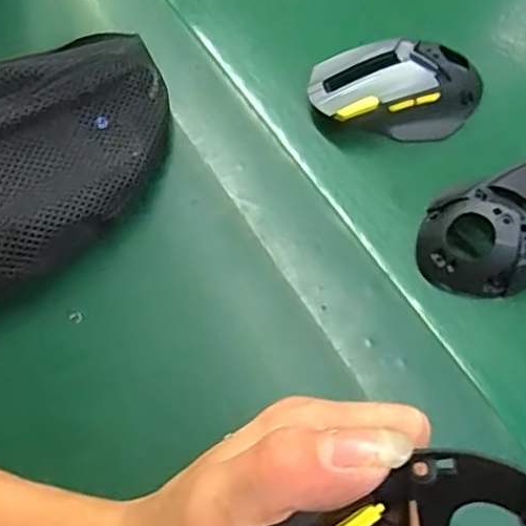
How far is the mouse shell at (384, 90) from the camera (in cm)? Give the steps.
Edge pixels: (309, 77), (480, 102)
True size ≈ 11.9 cm
Size in the image = sqrt((480 - 309)^2 + (102 - 77)^2) = 173 px
Focal length ≈ 650 px
Depth = focal length * true size / size in the image = 650 * 11.9 / 173 = 44.7 cm
